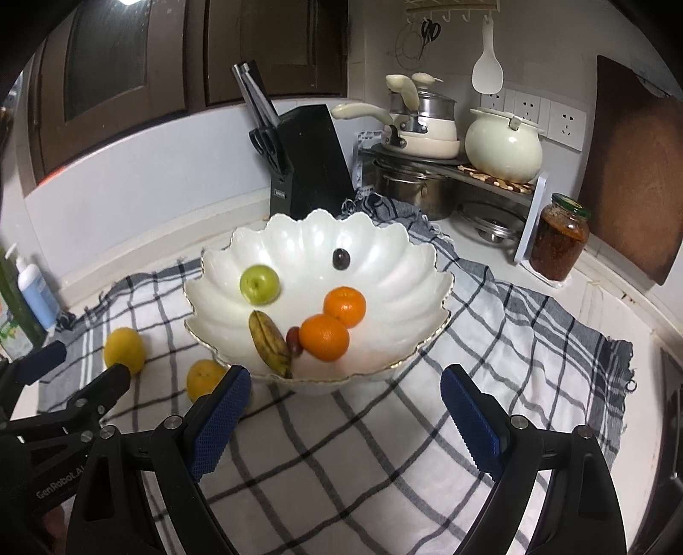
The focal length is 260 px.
(1) How far does the white scalloped bowl at pixel x=384, y=273 lie from the point of view of this shot, in m?
Solution: 0.350
